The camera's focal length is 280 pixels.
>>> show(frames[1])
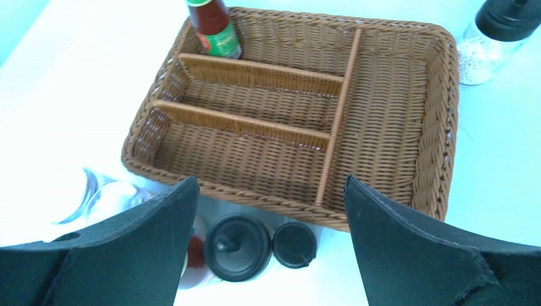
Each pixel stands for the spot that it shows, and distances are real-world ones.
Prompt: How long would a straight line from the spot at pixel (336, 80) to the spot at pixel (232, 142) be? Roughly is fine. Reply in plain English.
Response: Going straight from the spot at pixel (336, 80) to the spot at pixel (232, 142) covers 169 mm.

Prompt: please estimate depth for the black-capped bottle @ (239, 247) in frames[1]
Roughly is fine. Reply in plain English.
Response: The z-distance from the camera to the black-capped bottle @ (239, 247) in frames[1] is 247 mm.

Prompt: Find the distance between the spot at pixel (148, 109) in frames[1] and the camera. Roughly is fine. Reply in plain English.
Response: The z-distance from the camera to the spot at pixel (148, 109) in frames[1] is 387 mm.

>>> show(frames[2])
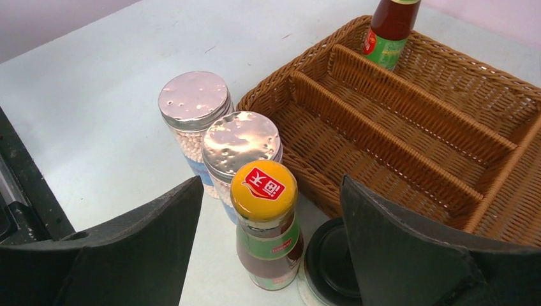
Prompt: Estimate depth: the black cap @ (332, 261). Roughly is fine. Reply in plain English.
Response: Relative to the camera, the black cap @ (332, 261) sits at a depth of 190 mm.

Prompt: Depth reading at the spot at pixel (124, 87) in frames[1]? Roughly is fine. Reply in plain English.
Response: The z-distance from the camera to the spot at pixel (124, 87) in frames[1] is 493 mm.

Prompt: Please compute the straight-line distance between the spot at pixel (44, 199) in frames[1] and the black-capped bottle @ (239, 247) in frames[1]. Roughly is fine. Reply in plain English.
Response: distance from the spot at pixel (44, 199) in frames[1] to the black-capped bottle @ (239, 247) in frames[1] is roughly 189 mm

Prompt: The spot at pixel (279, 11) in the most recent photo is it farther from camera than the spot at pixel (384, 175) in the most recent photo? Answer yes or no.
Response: Yes.

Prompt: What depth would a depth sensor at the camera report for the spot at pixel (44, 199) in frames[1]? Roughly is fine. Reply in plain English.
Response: The spot at pixel (44, 199) in frames[1] has a depth from the camera of 255 mm.

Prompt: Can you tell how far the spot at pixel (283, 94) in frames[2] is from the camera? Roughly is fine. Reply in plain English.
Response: As far as I can tell, the spot at pixel (283, 94) in frames[2] is 378 mm from the camera.

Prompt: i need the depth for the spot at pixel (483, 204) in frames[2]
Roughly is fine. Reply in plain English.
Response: The photo places the spot at pixel (483, 204) in frames[2] at a depth of 256 mm.

